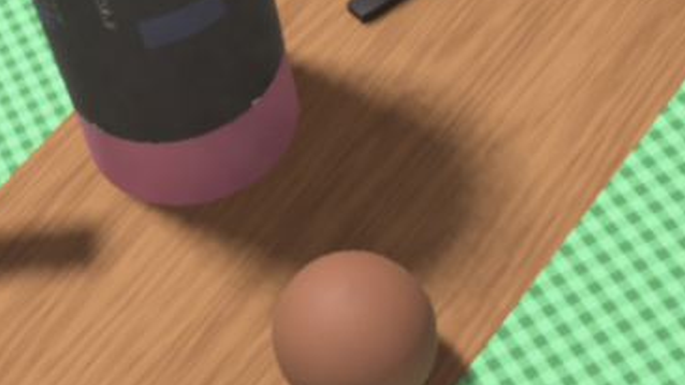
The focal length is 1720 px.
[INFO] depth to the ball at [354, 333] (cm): 57.2
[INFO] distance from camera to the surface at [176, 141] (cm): 64.5
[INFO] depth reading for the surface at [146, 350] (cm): 64.0
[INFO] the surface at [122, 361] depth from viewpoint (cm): 63.8
